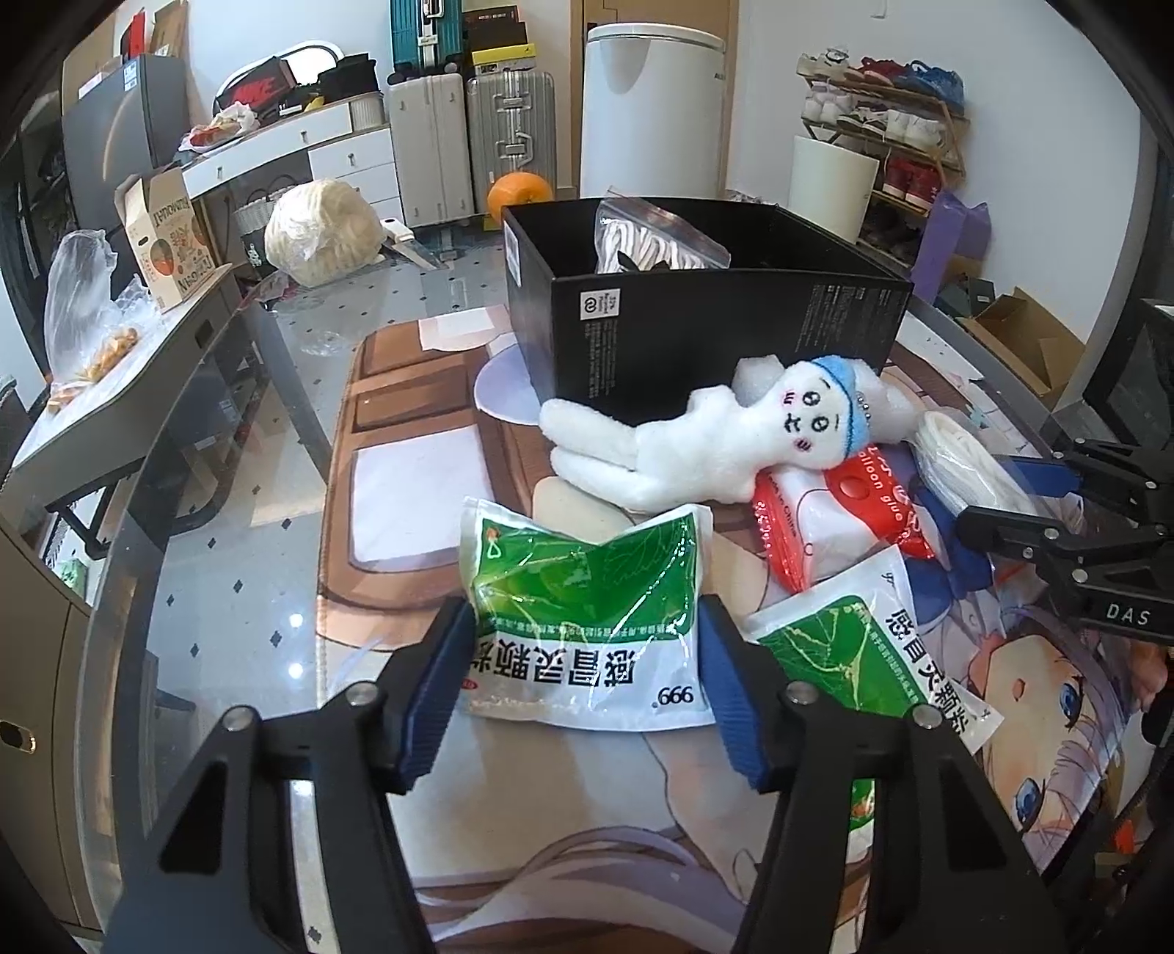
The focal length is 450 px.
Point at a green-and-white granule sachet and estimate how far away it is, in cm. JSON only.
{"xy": [588, 624], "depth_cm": 11.7}
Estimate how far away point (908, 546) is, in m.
0.130
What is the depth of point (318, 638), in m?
0.123
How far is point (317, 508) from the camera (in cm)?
72.1
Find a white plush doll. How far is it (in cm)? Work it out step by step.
Position in the image: (734, 441)
Opposite edges: (724, 385), (748, 502)
Span in the image = √((748 − 724)² + (502 − 385)²) = 119 px
True span ≈ 4.0 cm
Distance = focal length × true span ÷ span in the image = 450 × 4.0 ÷ 119 = 15.1 cm
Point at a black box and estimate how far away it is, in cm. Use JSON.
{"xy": [705, 323], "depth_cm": 14.8}
